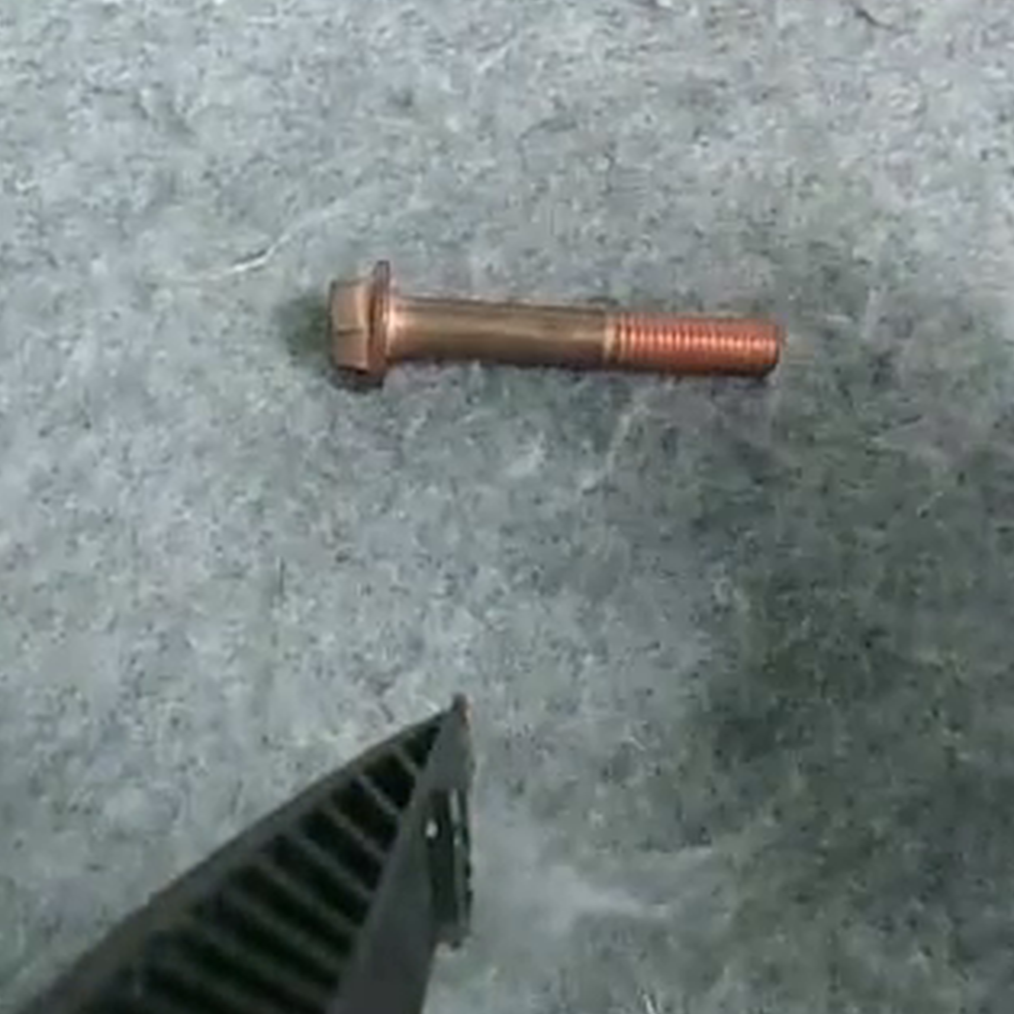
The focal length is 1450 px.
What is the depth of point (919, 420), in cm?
24.5
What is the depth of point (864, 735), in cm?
22.1
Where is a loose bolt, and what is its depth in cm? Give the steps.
Position in the image: (555, 336)
Edge pixels: (329, 320), (744, 317)
Apparent span = √((744 - 329)² + (320 - 317)²) = 415 px
Actual span ≈ 6.9 cm
Distance from the camera = focal length · actual span / apparent span = 1450 · 6.9 / 415 = 24.1 cm
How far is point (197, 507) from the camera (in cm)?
23.4
